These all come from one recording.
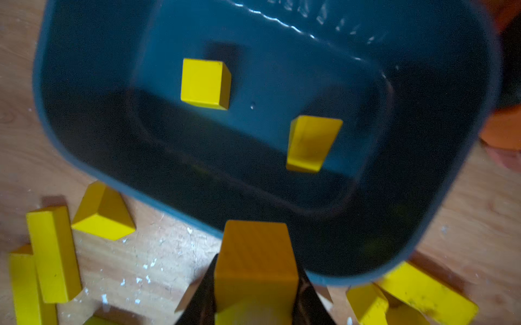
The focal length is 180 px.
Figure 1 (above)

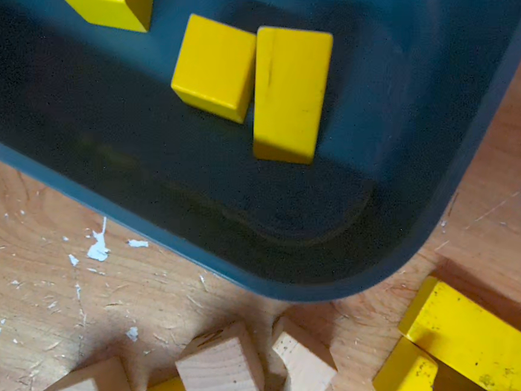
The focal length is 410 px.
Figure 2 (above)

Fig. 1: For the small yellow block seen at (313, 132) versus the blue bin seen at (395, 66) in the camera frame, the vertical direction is down.
